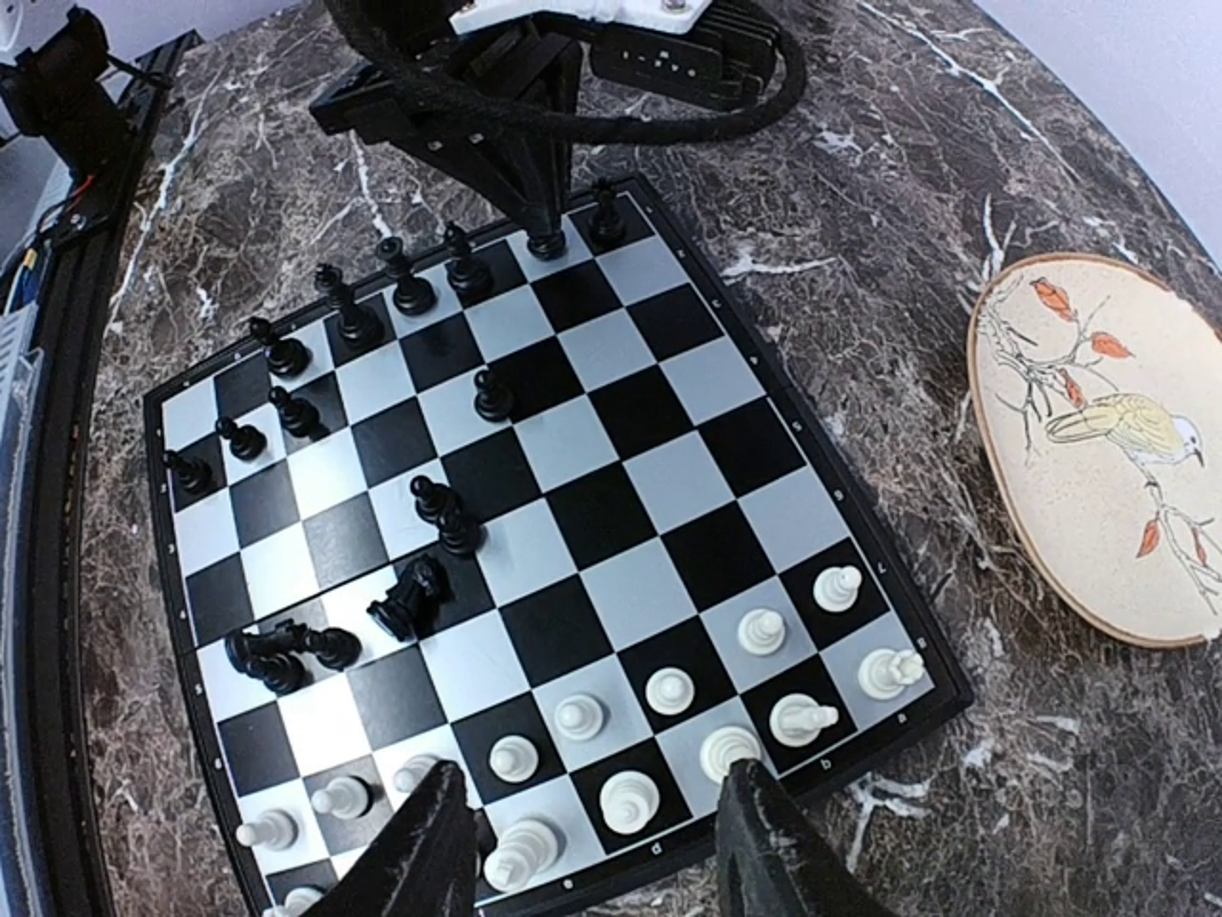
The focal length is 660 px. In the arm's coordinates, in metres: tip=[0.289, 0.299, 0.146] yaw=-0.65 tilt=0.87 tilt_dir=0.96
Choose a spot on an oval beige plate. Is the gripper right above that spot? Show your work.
Oval beige plate: pixel (1093, 363)
Going straight down, the gripper lands at: (617, 764)
Gap right in the image ≈ 0.237 m
Gap up in the image ≈ 0.154 m
Image right, in the arm's axes = (cos(yaw), sin(yaw)) = (cos(-0.65), sin(-0.65)) = (0.796, -0.605)
Image up, in the arm's axes = (-sin(yaw), cos(yaw)) = (0.605, 0.796)
Move = gap right * image right + gap up * image up = 0.237 * (0.796, -0.605) + 0.154 * (0.605, 0.796) = (0.282, -0.021) m
Goal = tip + move = (0.289, 0.299) + (0.282, -0.021) = (0.571, 0.278) m
Distance to move = sqrt(0.282^2 + (-0.021)^2) = 0.283 m
Lined up (within 0.02 m)? 0.283 >= 0.02, so no
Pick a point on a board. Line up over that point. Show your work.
Board: pixel (659, 495)
Going straight down, the gripper lands at: (617, 764)
Gap right in the image ≈ 0.017 m
Gap up in the image ≈ 0.095 m
Image right, in the arm's axes = (cos(yaw), sin(yaw)) = (cos(-0.65), sin(-0.65)) = (0.796, -0.605)
Image up, in the arm's axes = (-sin(yaw), cos(yaw)) = (0.605, 0.796)
Move = gap right * image right + gap up * image up = 0.017 * (0.796, -0.605) + 0.095 * (0.605, 0.796) = (0.071, 0.065) m
Goal = tip + move = (0.289, 0.299) + (0.071, 0.065) = (0.360, 0.364) m
Distance to move = sqrt(0.071^2 + 0.065^2) = 0.096 m
Lined up before moving (within 0.02 m)? 0.096 >= 0.02, so no
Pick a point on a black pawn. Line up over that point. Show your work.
Black pawn: pixel (413, 297)
Going straight down, the gripper lands at: (617, 764)
Gap right in the image ≈ -0.085 m
Gap up in the image ≈ 0.188 m
Image right, in the arm's axes = (cos(yaw), sin(yaw)) = (cos(-0.65), sin(-0.65)) = (0.796, -0.605)
Image up, in the arm's axes = (-sin(yaw), cos(yaw)) = (0.605, 0.796)
Move = gap right * image right + gap up * image up = -0.085 * (0.796, -0.605) + 0.188 * (0.605, 0.796) = (0.046, 0.201) m
Goal = tip + move = (0.289, 0.299) + (0.046, 0.201) = (0.335, 0.500) m
Distance to move = sqrt(0.046^2 + 0.201^2) = 0.206 m
Lined up before moving (within 0.02 m)? 0.206 >= 0.02, so no
